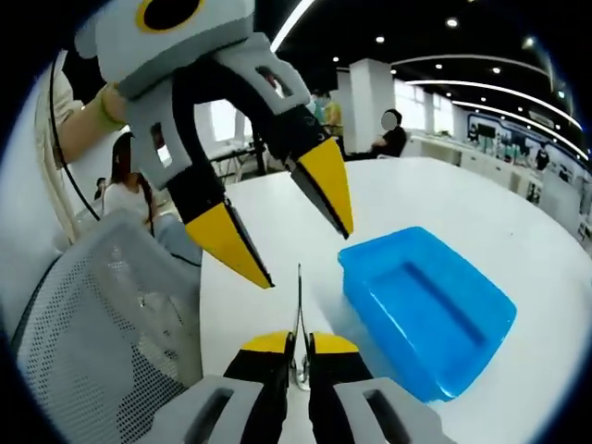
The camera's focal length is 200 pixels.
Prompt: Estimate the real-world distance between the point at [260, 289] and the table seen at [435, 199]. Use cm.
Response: About 45.8 cm

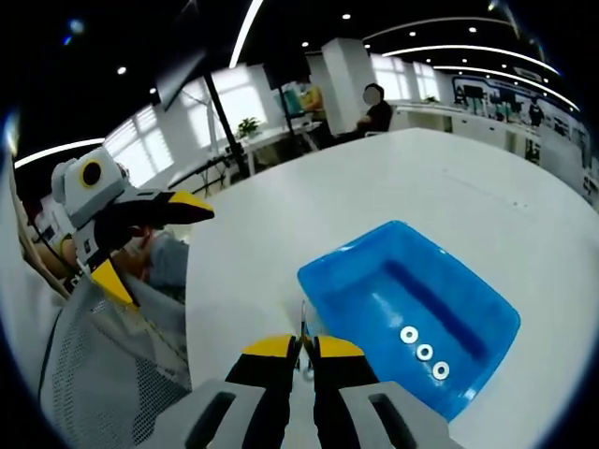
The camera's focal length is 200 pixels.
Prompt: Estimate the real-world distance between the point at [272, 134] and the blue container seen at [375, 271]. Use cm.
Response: About 219.8 cm

